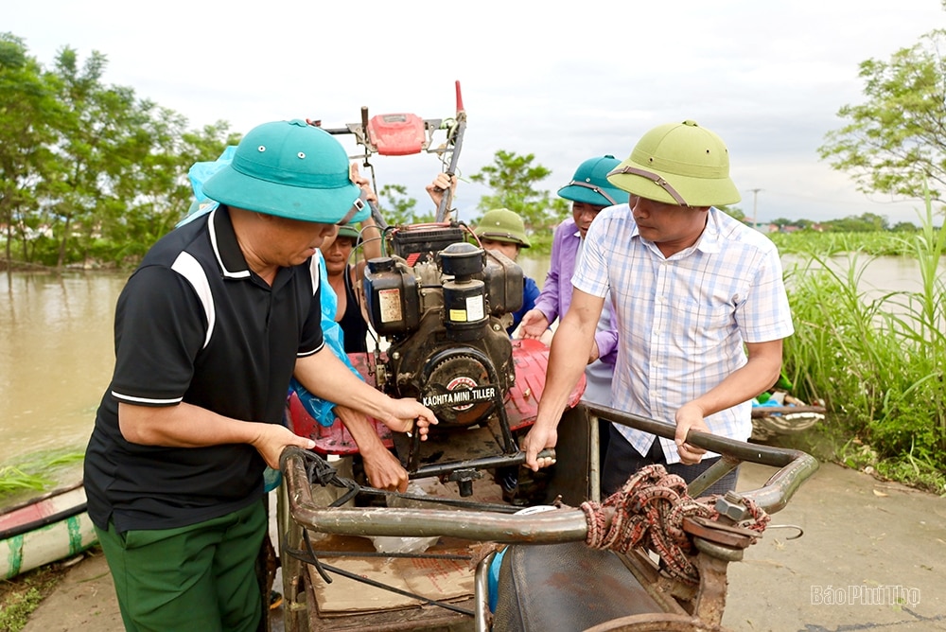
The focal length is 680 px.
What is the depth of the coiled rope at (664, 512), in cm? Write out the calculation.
Edge pixels: (580, 505), (769, 521)
Real size ≈ 30.2 cm
Apparent size = √((769 - 580)² + (521 - 505)²) = 190 px
Depth = focal length × real size / apparent size = 680 × 30.2 / 190 = 108.1 cm
